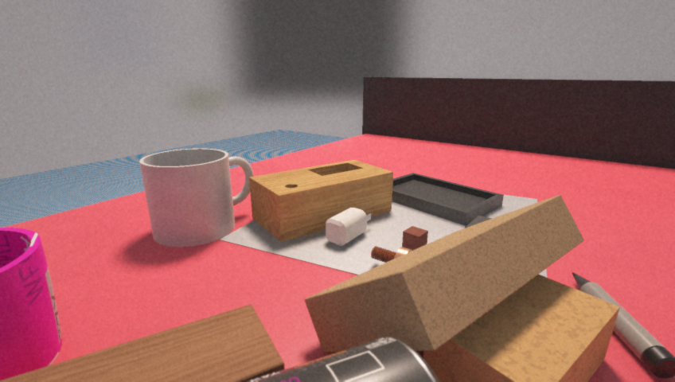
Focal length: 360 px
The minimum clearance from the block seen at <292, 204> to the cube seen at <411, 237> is 74 millimeters.
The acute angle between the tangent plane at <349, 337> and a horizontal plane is 90 degrees.
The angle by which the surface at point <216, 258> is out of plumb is 90 degrees.
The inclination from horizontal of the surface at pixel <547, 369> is 0 degrees.
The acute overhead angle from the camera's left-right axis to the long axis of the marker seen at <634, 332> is 85 degrees.
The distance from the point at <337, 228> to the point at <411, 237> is 71 millimeters.
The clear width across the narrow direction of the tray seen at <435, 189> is 80 millimeters.
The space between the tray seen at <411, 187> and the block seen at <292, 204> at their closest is 20 millimeters.
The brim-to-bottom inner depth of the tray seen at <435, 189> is 9 millimeters.
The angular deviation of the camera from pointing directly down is 72 degrees.
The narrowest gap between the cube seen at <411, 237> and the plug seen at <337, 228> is 44 millimeters.
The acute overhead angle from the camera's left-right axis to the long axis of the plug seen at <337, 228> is 54 degrees.
